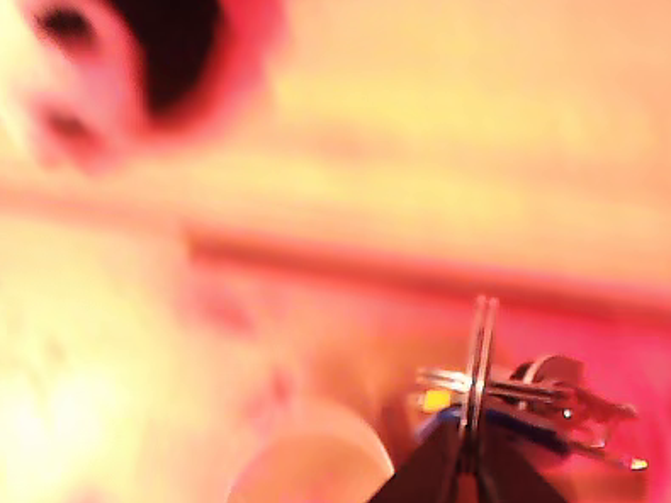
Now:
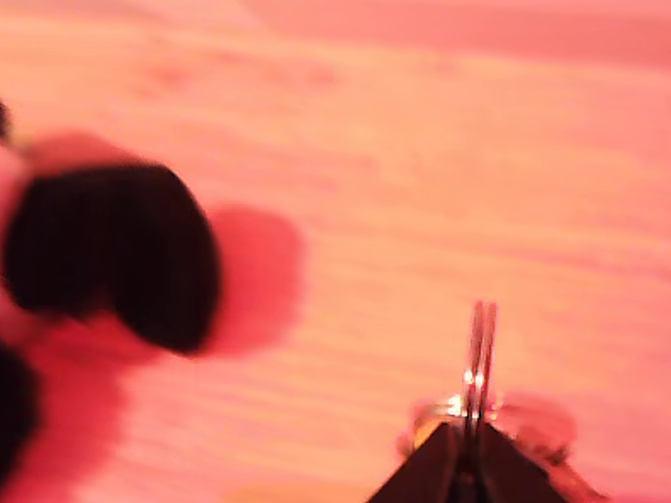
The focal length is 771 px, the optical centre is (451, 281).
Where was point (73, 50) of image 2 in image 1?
out of view
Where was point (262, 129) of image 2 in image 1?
out of view
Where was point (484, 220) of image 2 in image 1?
out of view
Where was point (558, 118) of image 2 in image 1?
out of view
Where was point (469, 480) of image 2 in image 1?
on the gripper
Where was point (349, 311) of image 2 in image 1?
out of view
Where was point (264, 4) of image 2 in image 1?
out of view
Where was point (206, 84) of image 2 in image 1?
out of view
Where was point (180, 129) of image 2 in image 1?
out of view
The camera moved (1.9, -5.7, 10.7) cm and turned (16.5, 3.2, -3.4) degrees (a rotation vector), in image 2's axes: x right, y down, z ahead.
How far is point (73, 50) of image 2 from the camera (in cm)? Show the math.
Match in image 1: out of view, so can't triangulate
Estimated depth ≈ 35.5 cm
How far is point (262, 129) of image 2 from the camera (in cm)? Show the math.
Match in image 1: out of view, so can't triangulate
Estimated depth ≈ 31.8 cm
